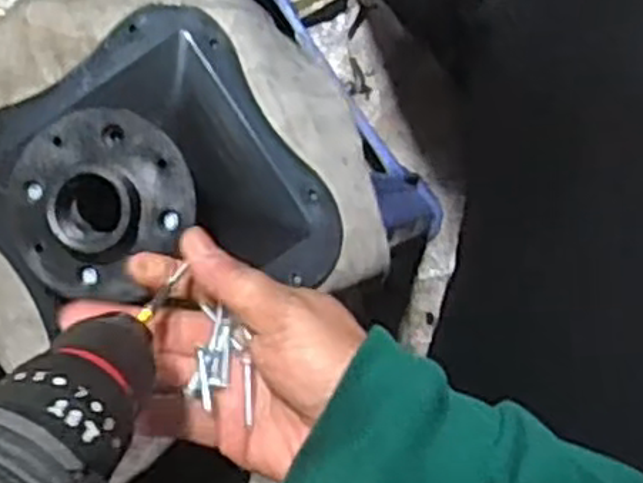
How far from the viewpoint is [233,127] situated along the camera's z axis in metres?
0.521

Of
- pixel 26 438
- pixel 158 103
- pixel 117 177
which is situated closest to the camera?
pixel 26 438

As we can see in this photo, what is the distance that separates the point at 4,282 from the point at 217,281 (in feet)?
0.728

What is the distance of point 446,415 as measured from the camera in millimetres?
355

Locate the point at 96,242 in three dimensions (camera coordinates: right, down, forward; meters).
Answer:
(-0.113, 0.001, 0.456)

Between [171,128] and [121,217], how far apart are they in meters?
0.090

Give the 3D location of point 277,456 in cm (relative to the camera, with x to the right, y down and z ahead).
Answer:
(-1.8, 8.9, 38.2)

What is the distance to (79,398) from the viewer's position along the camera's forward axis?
0.940ft

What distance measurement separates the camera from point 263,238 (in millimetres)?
524

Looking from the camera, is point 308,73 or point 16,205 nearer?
point 16,205

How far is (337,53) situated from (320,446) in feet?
1.589

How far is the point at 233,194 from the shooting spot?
0.523 m

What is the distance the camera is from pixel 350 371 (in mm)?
362

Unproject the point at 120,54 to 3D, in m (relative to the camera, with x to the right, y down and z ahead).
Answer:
(-0.117, -0.109, 0.524)

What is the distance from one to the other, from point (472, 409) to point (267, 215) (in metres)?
0.199

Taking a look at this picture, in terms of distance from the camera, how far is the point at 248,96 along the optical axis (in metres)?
0.520

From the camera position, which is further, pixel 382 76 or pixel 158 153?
pixel 382 76

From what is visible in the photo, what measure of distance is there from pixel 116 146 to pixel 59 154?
0.102 ft

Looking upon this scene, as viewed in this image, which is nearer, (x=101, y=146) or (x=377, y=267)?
(x=101, y=146)

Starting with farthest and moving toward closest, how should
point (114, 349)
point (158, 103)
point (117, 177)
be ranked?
point (158, 103) > point (117, 177) > point (114, 349)

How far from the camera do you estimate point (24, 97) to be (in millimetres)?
541

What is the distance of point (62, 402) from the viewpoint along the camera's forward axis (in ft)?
0.922

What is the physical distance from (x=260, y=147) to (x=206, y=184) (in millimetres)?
38
